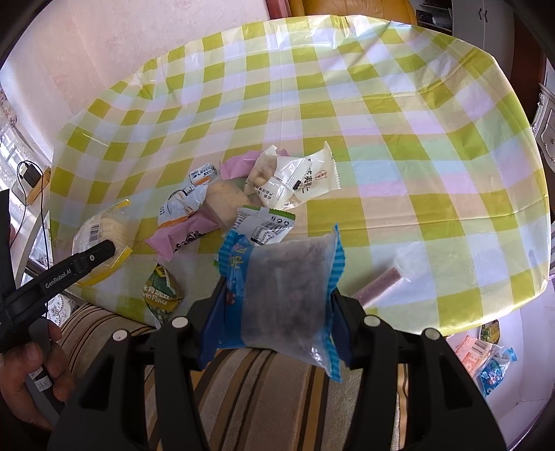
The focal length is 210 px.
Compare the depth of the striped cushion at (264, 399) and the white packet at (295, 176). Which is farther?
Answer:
The white packet.
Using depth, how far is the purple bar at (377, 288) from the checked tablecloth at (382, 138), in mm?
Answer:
Approximately 206 mm.
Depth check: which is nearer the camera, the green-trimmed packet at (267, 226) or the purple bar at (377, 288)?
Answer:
The purple bar.
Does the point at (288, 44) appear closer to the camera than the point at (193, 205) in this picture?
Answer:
No.
